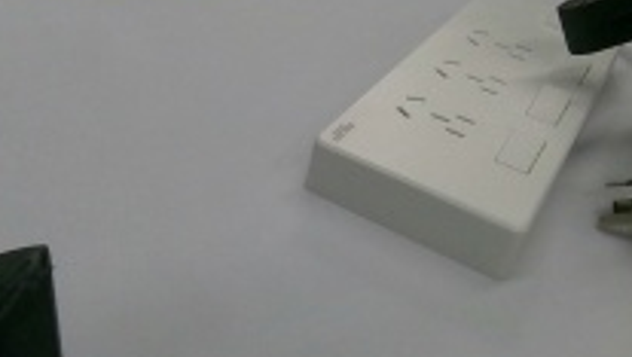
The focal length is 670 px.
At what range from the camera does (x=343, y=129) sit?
0.868ft

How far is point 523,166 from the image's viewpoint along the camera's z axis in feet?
0.86

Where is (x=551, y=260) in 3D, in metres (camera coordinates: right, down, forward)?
(0.090, 0.032, 0.257)

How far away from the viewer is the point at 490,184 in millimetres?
250

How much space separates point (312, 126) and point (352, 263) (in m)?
0.09

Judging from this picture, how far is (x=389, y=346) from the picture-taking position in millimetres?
212

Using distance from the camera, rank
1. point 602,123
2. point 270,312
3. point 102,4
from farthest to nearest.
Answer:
point 102,4 > point 602,123 > point 270,312

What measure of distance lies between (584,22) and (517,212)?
0.11 metres

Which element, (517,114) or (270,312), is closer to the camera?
(270,312)

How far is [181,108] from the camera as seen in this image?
30.3 centimetres

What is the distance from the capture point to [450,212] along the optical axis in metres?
0.24

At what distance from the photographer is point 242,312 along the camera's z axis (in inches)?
8.43

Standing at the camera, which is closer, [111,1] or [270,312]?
[270,312]

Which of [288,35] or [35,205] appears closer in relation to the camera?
[35,205]

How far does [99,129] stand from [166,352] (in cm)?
12.2

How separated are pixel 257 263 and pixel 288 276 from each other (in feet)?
0.04

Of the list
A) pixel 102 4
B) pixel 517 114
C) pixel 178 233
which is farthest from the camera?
pixel 102 4

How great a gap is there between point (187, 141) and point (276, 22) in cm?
13.1

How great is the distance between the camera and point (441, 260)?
0.813 feet

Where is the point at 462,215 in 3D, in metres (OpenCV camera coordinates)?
(0.052, 0.013, 0.239)

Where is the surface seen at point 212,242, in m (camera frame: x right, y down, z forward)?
(-0.038, 0.023, 0.238)

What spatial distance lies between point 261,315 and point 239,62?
168mm

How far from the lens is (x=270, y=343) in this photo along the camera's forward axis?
0.21 meters
